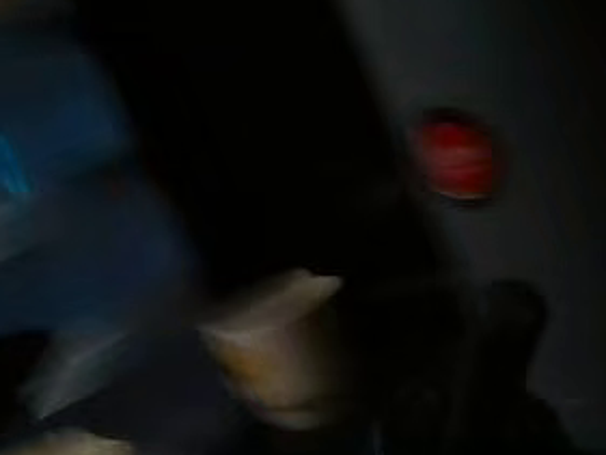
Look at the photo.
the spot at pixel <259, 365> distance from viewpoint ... 0.571 metres
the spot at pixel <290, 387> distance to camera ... 0.567 metres
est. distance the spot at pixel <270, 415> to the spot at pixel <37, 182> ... 0.214 metres
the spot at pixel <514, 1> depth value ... 0.344 metres
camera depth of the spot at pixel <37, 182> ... 0.578 metres
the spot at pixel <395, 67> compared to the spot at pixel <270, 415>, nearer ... The spot at pixel <395, 67>
